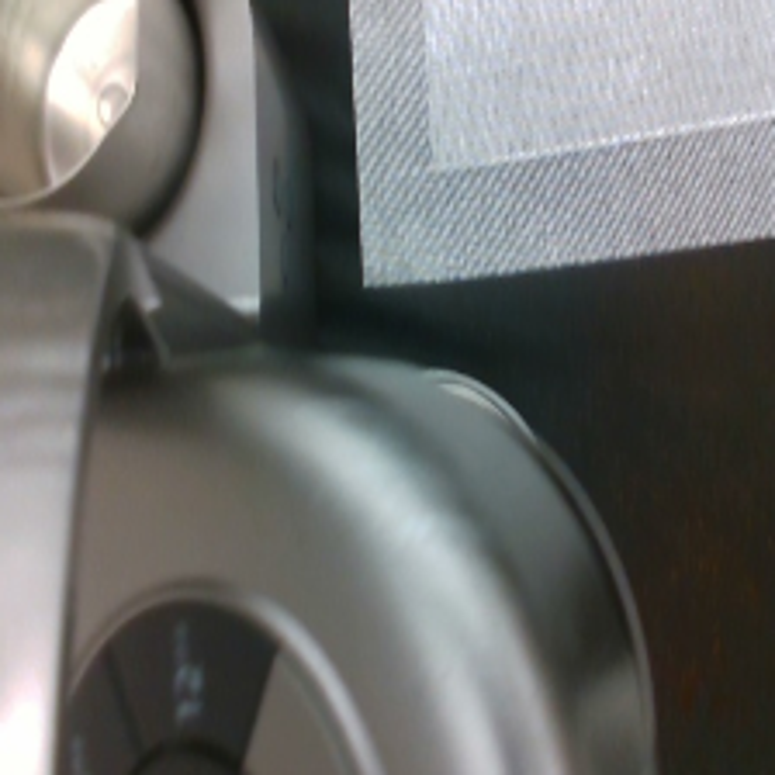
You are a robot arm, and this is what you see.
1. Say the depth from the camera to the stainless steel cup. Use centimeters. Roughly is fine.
39
